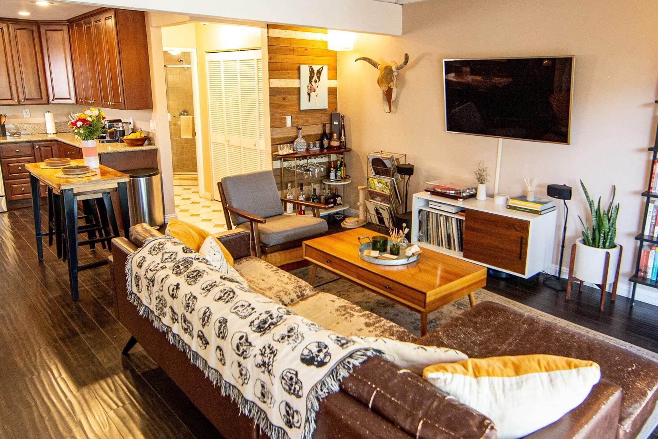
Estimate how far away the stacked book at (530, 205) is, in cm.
380.7
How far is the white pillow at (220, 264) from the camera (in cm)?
248.2
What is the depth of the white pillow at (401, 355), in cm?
160.8
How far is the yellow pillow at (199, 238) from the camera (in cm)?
266.0
